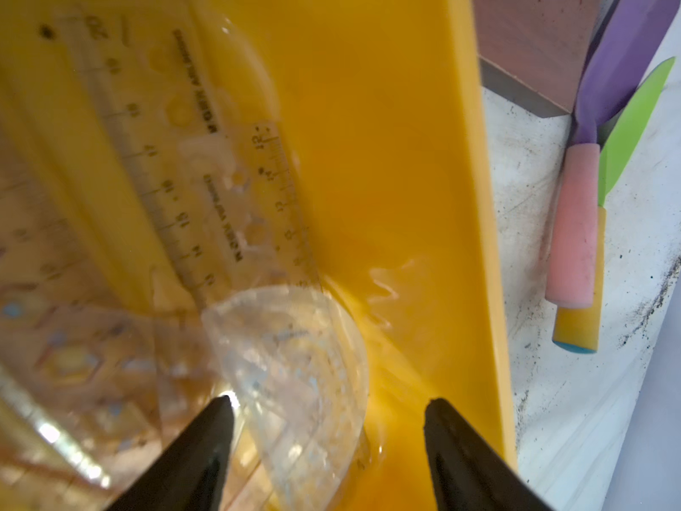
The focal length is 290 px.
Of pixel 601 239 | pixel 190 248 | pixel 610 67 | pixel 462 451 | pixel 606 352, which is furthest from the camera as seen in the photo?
pixel 606 352

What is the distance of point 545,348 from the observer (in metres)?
0.259

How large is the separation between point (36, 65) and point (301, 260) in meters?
0.088

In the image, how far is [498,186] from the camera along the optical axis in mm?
176

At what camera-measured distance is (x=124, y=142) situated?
0.079 m

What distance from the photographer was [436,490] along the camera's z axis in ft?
0.294

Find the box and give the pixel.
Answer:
[395,132]

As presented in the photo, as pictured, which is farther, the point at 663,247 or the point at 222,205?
the point at 663,247

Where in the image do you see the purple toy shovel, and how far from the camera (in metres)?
(625, 57), 0.194 metres

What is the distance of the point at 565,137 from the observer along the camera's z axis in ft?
0.670

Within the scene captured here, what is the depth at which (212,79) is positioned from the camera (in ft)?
0.287

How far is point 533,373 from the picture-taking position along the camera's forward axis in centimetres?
25.6

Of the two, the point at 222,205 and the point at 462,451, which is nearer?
the point at 462,451

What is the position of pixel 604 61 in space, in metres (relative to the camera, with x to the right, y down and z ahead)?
(0.170, -0.117, 0.188)

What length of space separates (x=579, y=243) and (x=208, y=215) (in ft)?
0.738

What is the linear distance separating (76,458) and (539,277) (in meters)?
0.277

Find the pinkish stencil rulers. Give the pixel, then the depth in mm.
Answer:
(19, 287), 74 mm

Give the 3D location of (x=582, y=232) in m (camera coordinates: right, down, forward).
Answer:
(0.159, -0.014, 0.193)

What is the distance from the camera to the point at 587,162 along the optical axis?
7.64 inches

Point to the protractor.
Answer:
(285, 353)

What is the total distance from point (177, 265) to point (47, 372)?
44 millimetres
